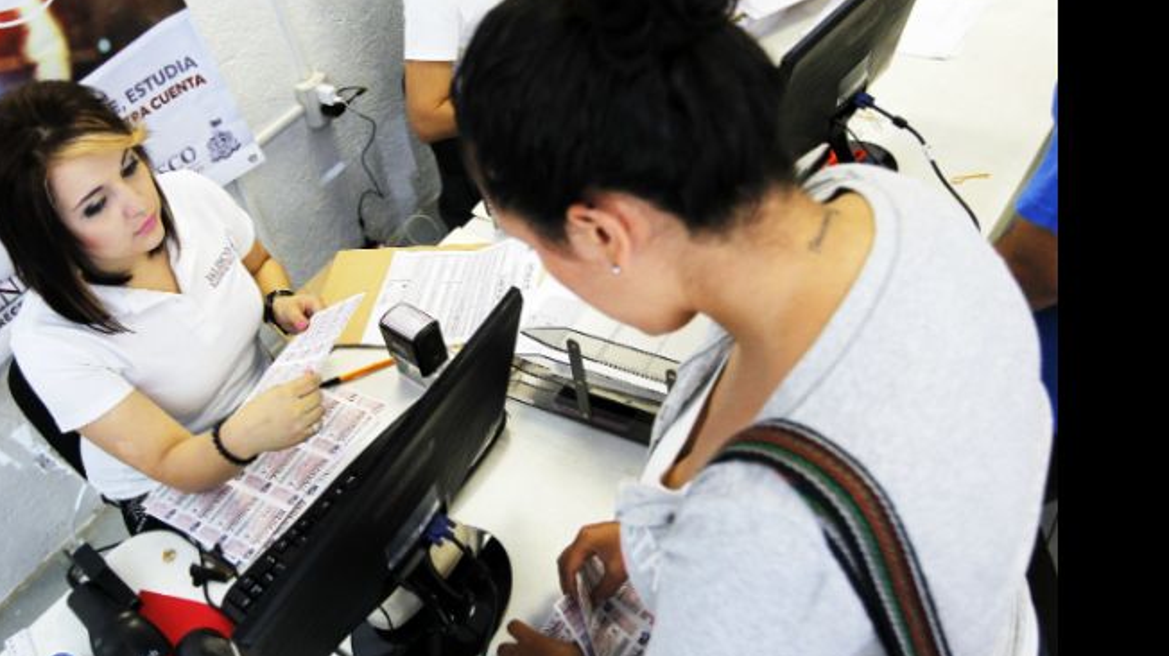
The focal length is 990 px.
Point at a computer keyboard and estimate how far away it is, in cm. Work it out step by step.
Location: (284, 551)
Edges: (226, 615), (357, 461)
Span in pixels = √((357 − 226)² + (615 − 461)²) = 202 px
True span ≈ 21.0 cm
Depth = focal length × true span ÷ span in pixels = 990 × 21.0 ÷ 202 = 102.9 cm
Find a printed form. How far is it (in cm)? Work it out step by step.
Location: (454, 285)
Edges: (373, 307), (540, 262)
Span in pixels = √((540 − 373)² + (307 − 262)²) = 173 px
True span ≈ 24.8 cm
Depth = focal length × true span ÷ span in pixels = 990 × 24.8 ÷ 173 = 141.9 cm
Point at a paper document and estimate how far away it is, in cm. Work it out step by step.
Location: (275, 483)
Edges: (189, 535), (400, 413)
Span in pixels = √((400 − 189)² + (535 − 413)²) = 244 px
True span ≈ 29.8 cm
Depth = focal length × true span ÷ span in pixels = 990 × 29.8 ÷ 244 = 120.9 cm
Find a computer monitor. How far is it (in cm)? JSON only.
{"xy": [850, 52], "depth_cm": 126.5}
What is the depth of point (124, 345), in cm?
127.7
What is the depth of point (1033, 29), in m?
1.68
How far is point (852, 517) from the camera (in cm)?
62.6
